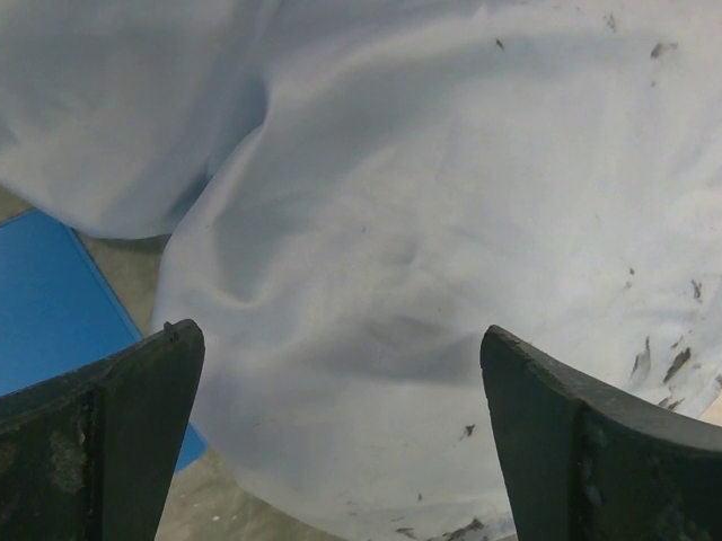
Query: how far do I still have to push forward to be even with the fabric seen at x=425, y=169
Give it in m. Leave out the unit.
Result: 0.043
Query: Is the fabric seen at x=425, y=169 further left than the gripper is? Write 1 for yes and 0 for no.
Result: 0
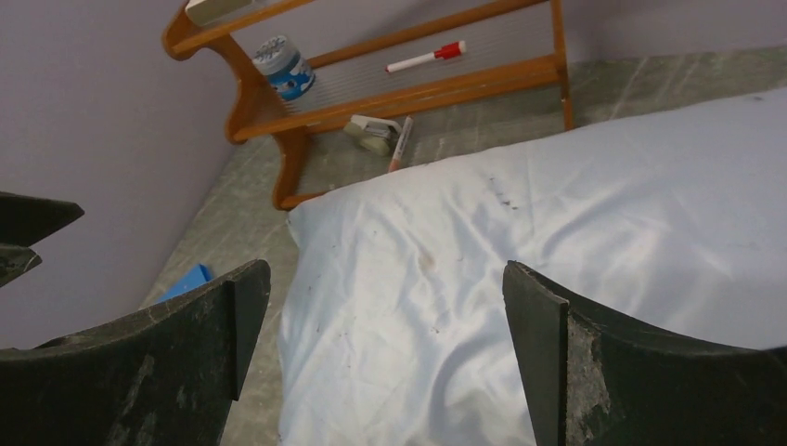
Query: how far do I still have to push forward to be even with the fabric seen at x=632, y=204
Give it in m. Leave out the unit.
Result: 0.117
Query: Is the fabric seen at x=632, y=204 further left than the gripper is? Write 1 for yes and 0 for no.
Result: 0
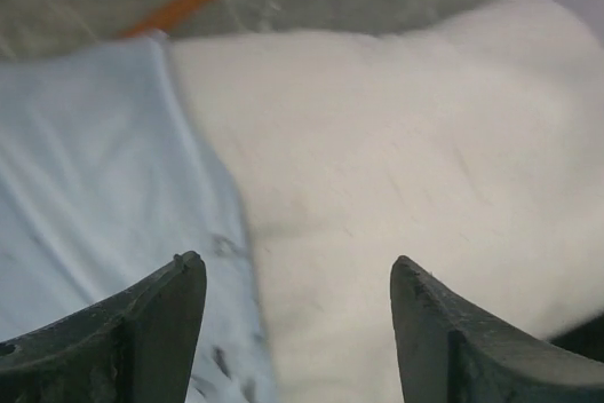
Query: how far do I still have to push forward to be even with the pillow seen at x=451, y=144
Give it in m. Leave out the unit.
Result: 0.143
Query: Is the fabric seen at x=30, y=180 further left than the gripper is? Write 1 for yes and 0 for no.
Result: 1
